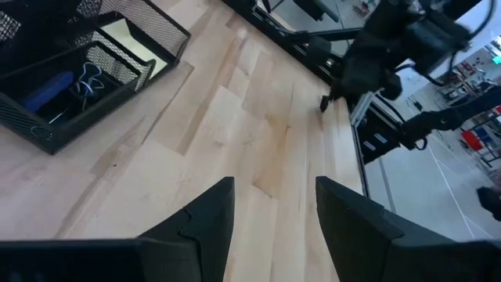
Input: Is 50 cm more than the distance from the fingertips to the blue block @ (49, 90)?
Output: Yes
